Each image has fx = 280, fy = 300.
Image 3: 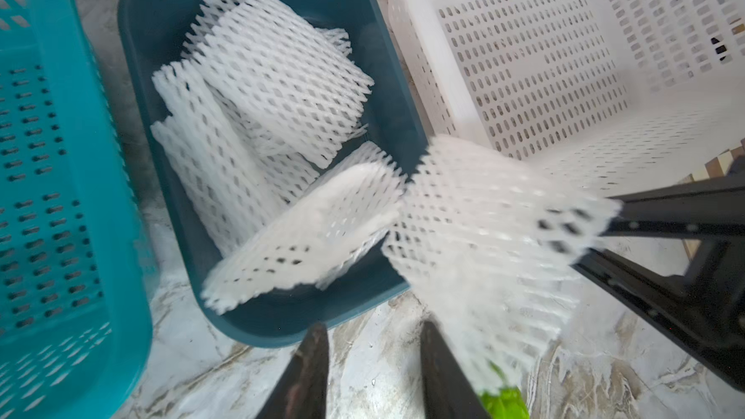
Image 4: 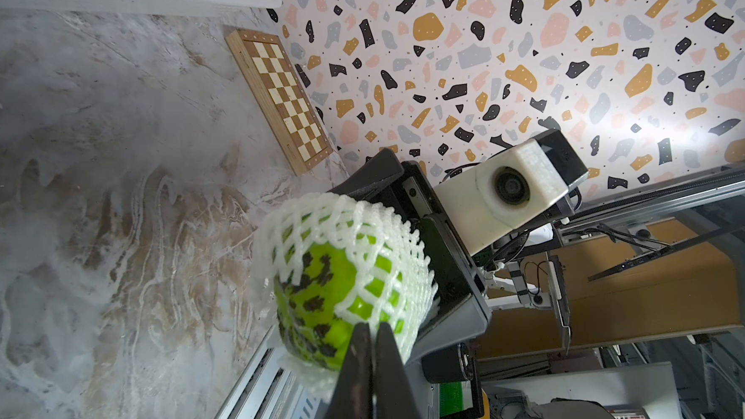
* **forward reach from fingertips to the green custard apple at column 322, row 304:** 0.4 inches
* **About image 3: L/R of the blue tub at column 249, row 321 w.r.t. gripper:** left
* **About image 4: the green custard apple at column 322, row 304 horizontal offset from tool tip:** left by 0.8 inches
